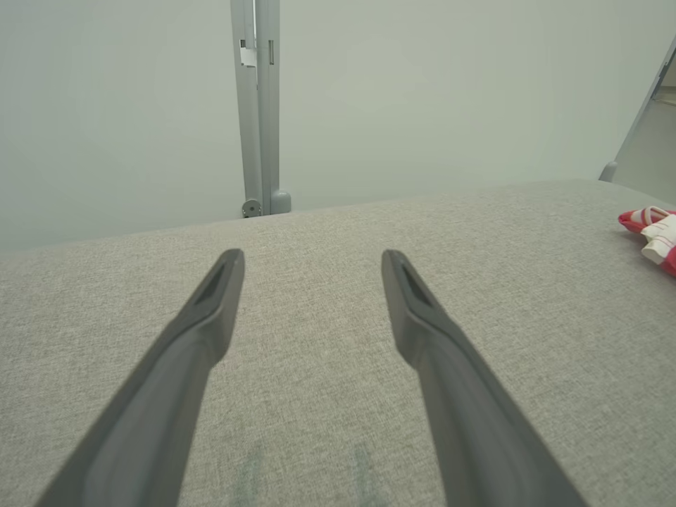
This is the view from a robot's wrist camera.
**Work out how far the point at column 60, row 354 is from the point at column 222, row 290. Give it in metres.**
0.171 metres

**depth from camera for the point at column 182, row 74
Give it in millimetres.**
479 millimetres

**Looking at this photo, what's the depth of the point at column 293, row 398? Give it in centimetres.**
17.9 centimetres

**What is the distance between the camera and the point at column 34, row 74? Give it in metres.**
0.407 metres

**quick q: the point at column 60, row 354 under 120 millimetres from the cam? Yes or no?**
No

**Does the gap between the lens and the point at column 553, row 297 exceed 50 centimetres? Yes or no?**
No

